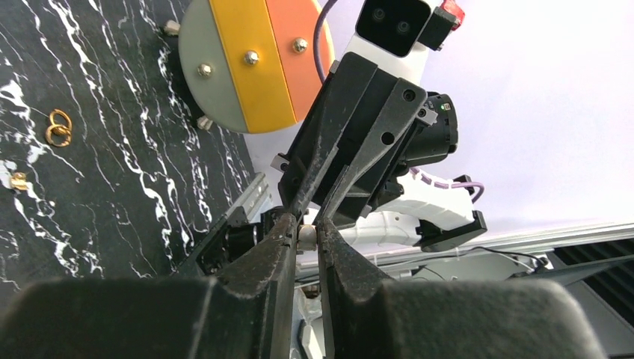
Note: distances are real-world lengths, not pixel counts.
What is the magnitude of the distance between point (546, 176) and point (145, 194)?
0.846m

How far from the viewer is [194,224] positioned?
493 millimetres

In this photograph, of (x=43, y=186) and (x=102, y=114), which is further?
(x=102, y=114)

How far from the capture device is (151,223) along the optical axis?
0.401 m

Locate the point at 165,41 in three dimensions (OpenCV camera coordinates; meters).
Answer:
(-0.232, -0.225, 0.510)

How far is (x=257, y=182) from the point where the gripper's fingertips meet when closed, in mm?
664

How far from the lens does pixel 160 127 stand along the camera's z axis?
456mm

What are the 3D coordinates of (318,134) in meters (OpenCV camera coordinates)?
(0.004, -0.028, 0.188)

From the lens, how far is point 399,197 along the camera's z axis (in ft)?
1.284

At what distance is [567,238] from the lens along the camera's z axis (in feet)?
2.571

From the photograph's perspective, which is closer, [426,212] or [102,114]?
[102,114]

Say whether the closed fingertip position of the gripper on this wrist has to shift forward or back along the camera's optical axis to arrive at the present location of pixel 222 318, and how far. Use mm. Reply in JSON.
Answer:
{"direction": "back", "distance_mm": 110}

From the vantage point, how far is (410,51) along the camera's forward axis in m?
0.214

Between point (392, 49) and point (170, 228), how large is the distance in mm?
363

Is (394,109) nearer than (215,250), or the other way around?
(394,109)

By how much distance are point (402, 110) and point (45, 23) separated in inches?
13.73

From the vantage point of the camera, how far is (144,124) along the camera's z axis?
42.3 centimetres

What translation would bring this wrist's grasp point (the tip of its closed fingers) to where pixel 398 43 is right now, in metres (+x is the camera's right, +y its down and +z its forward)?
(0.060, -0.110, 0.063)

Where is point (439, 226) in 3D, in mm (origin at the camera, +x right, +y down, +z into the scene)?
(202, 70, 506)

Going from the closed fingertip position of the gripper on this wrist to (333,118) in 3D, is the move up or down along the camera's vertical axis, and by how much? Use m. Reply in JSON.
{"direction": "up", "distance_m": 0.055}

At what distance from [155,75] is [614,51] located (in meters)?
0.860

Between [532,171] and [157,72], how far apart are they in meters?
0.814

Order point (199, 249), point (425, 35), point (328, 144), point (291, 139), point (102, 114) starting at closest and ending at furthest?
1. point (328, 144)
2. point (425, 35)
3. point (102, 114)
4. point (199, 249)
5. point (291, 139)

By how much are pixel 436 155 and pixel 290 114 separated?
26.5cm

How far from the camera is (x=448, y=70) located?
694mm

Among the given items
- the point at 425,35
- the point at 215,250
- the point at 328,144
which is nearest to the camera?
the point at 328,144

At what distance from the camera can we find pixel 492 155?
0.752m
